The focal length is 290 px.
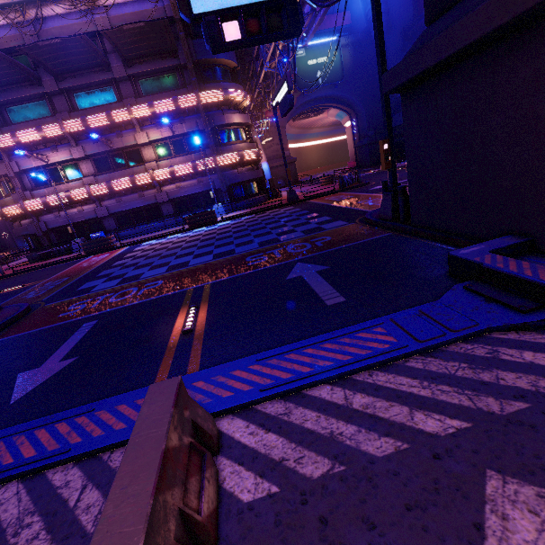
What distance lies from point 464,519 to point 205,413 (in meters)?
2.20

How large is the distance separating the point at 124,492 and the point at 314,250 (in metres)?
7.61

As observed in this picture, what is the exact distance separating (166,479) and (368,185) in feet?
75.9

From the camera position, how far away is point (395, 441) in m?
2.57

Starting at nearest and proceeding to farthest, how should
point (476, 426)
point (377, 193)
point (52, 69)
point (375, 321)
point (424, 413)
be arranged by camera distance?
point (476, 426)
point (424, 413)
point (375, 321)
point (377, 193)
point (52, 69)

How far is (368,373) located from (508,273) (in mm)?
2496

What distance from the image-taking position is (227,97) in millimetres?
22692

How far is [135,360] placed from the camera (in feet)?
16.3

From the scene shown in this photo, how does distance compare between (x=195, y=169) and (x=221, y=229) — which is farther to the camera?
(x=195, y=169)

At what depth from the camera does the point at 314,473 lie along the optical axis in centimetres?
247

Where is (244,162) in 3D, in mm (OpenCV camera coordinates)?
(-2492, -9684, 25144)

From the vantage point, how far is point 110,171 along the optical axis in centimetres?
2350

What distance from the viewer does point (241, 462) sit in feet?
8.91

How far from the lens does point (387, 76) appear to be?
697 centimetres

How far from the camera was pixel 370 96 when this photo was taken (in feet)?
148

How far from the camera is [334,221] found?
12201mm

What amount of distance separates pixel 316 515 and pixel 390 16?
57.6 metres

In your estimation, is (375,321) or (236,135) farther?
(236,135)

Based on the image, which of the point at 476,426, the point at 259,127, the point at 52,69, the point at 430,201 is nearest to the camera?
the point at 476,426

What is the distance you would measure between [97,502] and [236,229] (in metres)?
14.5

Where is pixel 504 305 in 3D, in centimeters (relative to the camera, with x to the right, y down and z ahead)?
(306, 43, 381)

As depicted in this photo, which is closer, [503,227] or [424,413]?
[424,413]

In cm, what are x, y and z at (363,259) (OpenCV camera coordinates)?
(223, -32, 706)
